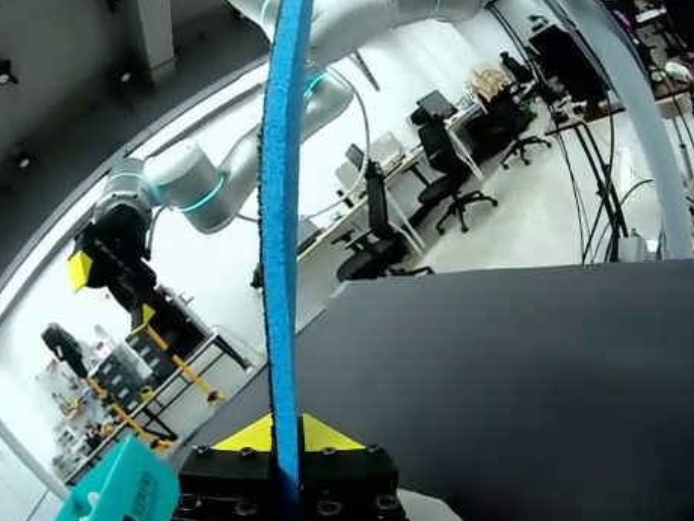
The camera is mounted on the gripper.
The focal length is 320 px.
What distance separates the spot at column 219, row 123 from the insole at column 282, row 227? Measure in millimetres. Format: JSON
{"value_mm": 3618}
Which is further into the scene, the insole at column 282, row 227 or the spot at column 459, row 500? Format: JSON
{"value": "spot at column 459, row 500"}
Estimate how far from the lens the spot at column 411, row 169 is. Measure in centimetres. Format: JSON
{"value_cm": 337.0}
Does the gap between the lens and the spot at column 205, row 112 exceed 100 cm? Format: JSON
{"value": true}
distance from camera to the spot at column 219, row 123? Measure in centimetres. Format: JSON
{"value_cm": 306.7}
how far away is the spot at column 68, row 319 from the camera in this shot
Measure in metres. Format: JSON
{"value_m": 2.250}
